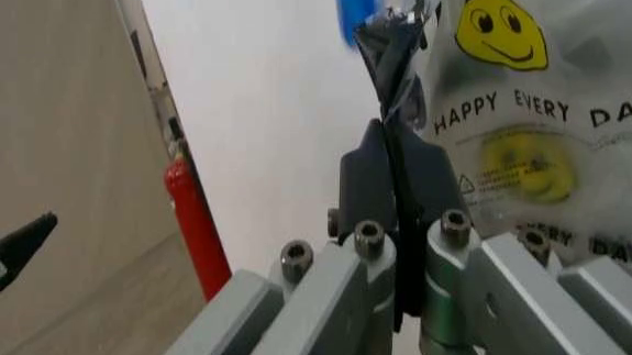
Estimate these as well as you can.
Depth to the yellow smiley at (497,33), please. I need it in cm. 35.9
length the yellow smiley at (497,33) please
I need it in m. 0.083
